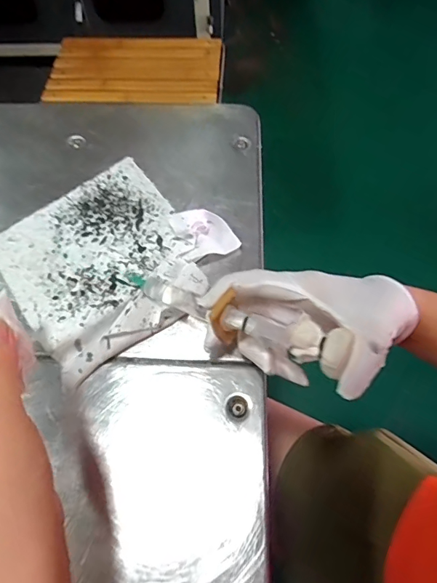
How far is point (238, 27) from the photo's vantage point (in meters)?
1.725

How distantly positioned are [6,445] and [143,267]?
0.601ft

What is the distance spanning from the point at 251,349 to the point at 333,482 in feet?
0.825

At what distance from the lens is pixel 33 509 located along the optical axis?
0.224 metres

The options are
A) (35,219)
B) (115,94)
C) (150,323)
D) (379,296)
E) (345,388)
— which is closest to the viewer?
(345,388)

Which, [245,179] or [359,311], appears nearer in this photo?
[359,311]

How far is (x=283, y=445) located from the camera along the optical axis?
560mm

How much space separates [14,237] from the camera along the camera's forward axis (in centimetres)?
39.7

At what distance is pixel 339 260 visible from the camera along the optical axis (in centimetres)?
148.6

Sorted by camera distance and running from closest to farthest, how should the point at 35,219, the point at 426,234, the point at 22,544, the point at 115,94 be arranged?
the point at 22,544
the point at 35,219
the point at 115,94
the point at 426,234

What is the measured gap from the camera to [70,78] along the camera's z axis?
88.3 cm

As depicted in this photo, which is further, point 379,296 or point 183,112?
point 183,112

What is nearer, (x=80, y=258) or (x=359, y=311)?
(x=359, y=311)

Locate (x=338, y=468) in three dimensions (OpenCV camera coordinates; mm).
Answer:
(130, 189, 515)

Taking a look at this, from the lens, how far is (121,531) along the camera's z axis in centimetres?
58.3

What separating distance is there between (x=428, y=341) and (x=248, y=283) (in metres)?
0.159

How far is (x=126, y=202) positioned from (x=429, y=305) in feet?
0.904

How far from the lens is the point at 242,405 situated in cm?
35.5

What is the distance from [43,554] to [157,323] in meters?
0.178

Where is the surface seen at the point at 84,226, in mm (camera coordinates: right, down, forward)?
(-124, -61, 402)

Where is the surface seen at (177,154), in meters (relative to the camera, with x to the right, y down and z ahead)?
(-0.045, -0.151, 0.468)

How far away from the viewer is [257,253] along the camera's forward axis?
40.9cm

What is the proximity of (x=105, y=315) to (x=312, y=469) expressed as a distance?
0.311 metres
